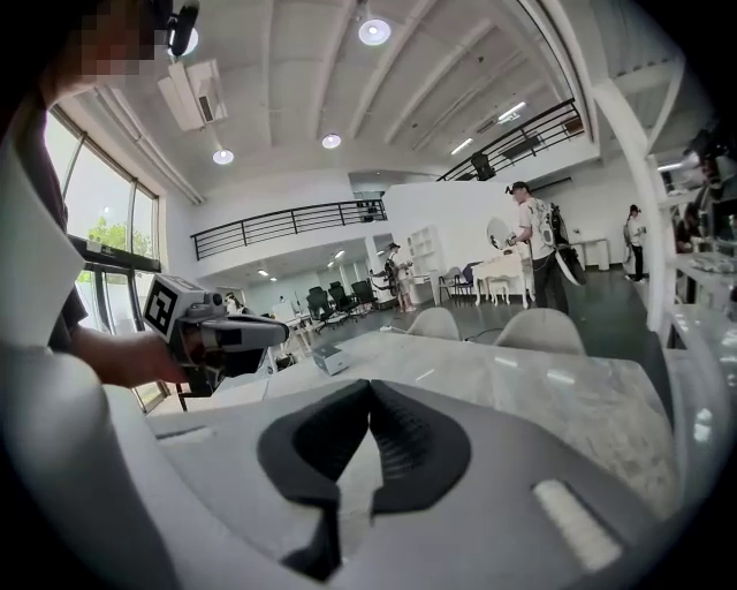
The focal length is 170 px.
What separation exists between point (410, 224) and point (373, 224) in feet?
4.506

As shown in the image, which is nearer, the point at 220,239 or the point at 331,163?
the point at 220,239

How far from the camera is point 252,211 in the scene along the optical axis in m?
4.445

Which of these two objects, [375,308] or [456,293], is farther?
[375,308]

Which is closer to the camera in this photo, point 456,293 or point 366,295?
point 456,293

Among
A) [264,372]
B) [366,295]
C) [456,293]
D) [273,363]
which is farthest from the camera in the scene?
[366,295]

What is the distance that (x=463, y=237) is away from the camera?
11.814 feet

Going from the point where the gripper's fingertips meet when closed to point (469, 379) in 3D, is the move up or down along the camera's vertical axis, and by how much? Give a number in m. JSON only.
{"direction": "down", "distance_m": 0.188}

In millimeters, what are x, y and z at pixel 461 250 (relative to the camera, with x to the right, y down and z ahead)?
(2153, -1012, 3738)

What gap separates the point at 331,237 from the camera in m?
5.246

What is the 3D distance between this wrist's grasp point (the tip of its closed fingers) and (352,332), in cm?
383.4

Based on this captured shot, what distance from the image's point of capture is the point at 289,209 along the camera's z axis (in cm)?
484.6

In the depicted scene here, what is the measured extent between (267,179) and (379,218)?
406.5 cm

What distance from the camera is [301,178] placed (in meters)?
4.920

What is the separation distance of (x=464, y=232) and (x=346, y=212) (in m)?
3.811

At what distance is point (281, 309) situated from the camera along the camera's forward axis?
233.0cm

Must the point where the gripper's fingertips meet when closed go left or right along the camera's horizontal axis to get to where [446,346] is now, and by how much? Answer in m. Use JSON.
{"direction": "right", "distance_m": 0.316}

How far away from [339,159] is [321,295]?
16.474 feet

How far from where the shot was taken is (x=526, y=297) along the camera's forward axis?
2.510 meters

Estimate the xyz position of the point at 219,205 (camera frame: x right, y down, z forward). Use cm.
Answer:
(-466.8, -274.0, 405.0)

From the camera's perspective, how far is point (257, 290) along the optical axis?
635.2 centimetres

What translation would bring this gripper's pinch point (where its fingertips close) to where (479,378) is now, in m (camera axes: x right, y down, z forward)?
(0.312, 0.182, 0.299)

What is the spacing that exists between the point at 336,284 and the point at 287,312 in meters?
2.775

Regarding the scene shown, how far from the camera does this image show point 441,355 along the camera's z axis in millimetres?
591

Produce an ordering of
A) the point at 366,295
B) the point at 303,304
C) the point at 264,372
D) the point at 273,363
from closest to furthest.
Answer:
the point at 273,363 → the point at 264,372 → the point at 366,295 → the point at 303,304

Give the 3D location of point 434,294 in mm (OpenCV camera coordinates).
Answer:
(1625, 18, 4169)

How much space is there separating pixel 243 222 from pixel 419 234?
5237 mm
